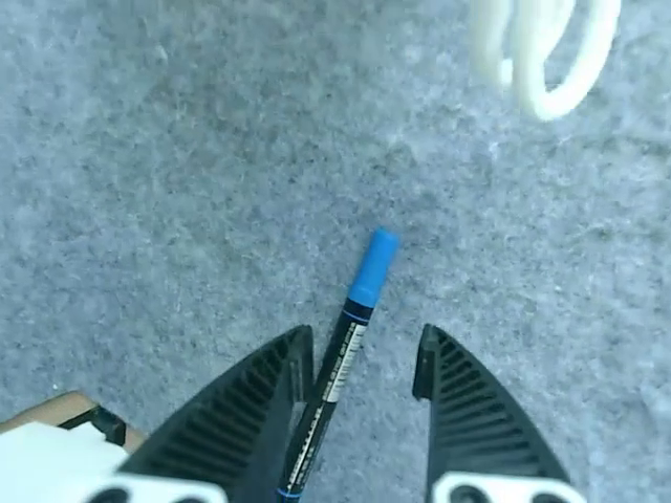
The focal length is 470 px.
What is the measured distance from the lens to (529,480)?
3.05 inches

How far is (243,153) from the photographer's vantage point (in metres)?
0.17

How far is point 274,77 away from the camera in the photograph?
173 mm

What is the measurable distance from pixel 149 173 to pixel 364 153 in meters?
0.09

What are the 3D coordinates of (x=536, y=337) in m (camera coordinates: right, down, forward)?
(0.061, 0.028, 0.153)

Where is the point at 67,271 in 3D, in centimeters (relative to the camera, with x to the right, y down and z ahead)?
(-11.2, 0.8, 19.0)

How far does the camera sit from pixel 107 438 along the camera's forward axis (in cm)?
16.4

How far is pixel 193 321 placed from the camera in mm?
178

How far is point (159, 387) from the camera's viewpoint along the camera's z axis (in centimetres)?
18.0

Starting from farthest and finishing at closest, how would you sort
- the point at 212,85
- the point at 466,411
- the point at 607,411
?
the point at 212,85 → the point at 607,411 → the point at 466,411

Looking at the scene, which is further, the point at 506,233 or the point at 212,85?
the point at 212,85

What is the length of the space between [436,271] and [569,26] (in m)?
0.09

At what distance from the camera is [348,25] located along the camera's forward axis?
0.548ft

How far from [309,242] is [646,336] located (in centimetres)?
11.2

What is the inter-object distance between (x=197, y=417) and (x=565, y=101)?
140 millimetres

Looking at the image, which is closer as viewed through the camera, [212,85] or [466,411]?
[466,411]

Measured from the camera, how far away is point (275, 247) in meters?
0.17

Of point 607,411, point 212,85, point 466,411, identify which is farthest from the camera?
point 212,85

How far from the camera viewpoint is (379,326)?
164mm

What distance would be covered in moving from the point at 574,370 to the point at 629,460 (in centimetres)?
3.2

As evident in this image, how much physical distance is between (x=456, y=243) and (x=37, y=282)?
0.550ft

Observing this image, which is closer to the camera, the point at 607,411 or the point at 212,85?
the point at 607,411

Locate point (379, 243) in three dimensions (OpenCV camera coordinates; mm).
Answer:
(10, -3, 155)
